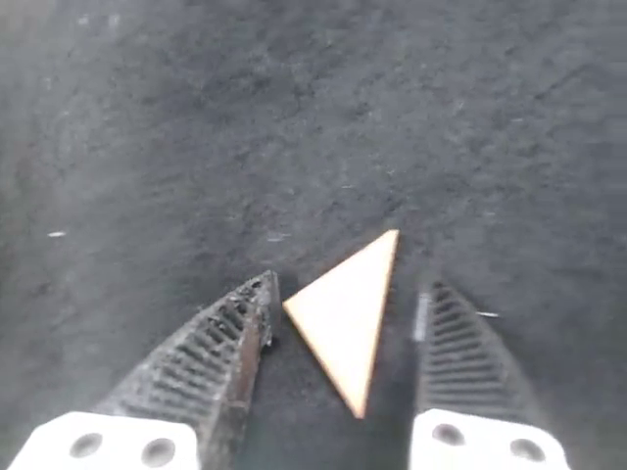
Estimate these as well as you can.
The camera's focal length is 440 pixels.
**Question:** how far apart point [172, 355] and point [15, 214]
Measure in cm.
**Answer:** 6.9 centimetres

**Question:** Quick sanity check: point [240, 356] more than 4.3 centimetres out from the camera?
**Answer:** yes

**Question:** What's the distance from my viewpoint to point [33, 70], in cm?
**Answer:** 12.1 centimetres

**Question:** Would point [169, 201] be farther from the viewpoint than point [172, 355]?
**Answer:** yes

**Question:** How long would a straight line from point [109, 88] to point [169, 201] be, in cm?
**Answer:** 3.5 centimetres

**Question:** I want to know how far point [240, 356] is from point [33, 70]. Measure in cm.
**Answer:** 9.8 centimetres

